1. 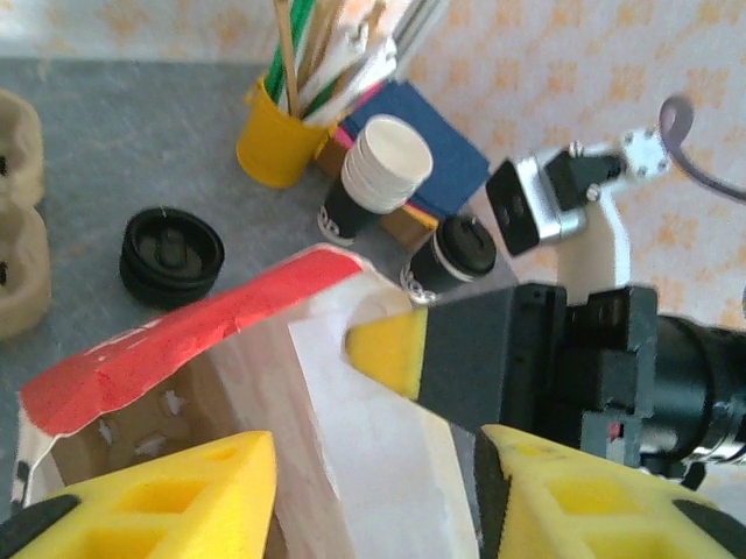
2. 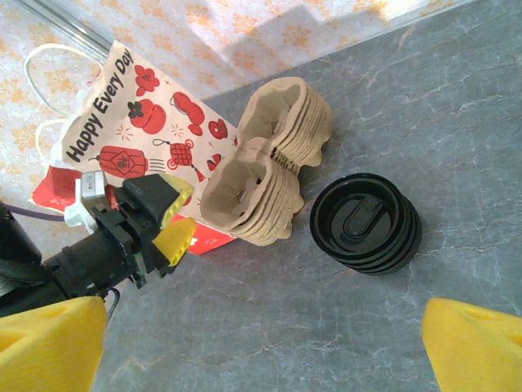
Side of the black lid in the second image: right.
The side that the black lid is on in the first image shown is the left.
